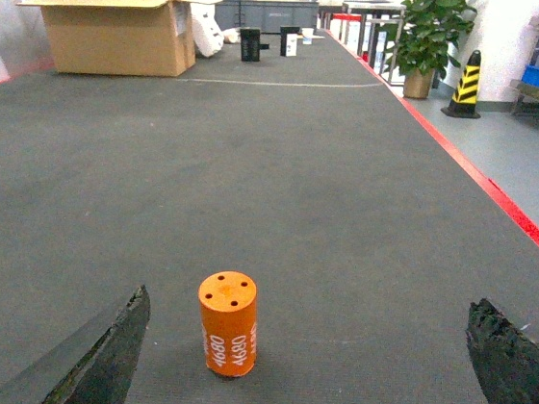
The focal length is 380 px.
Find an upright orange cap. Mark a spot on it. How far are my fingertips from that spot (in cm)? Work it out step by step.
Where the fingertips would meet: pixel (294, 296), depth ≈ 10.1 cm
Upright orange cap: pixel (228, 322), depth ≈ 28.9 cm
Ahead = object depth - fingertip depth = 28.9 - 10.1 = 18.8 cm
Right of the fingertips ≈ -3.3 cm
Down from the fingertips ≈ 6.3 cm
Total distance = sqrt(ahead^2 + right^2 + down^2) = sqrt(18.8^2 + (-3.3)^2 + 6.3^2) = 20.1 cm
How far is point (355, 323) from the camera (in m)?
0.379
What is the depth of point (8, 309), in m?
0.389
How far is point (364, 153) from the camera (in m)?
0.791
